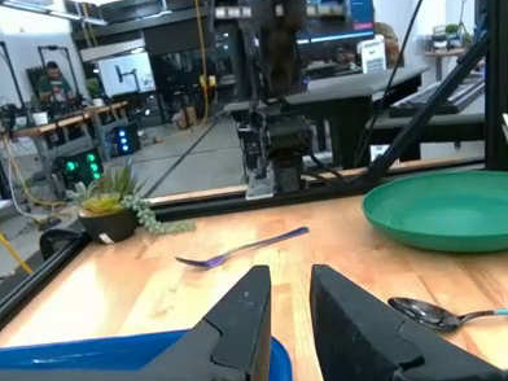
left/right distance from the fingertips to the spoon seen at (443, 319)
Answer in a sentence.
The arm's lateral step to align the jaws with the spoon seen at (443, 319) is 15.9 cm to the right.
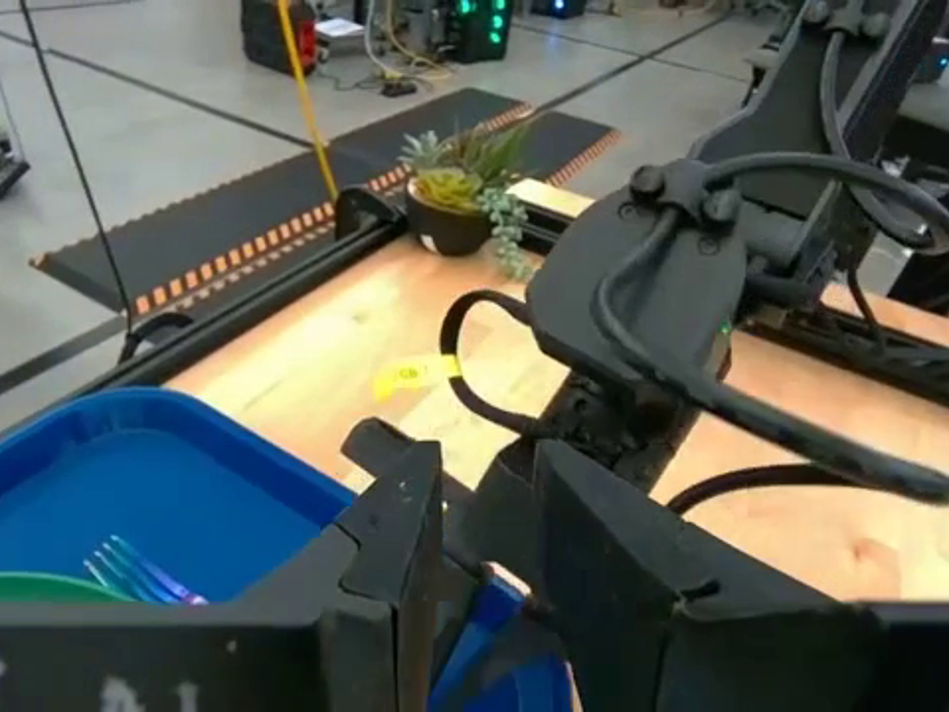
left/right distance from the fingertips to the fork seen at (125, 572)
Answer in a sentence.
The arm's lateral step to align the jaws with the fork seen at (125, 572) is 18.1 cm to the left.
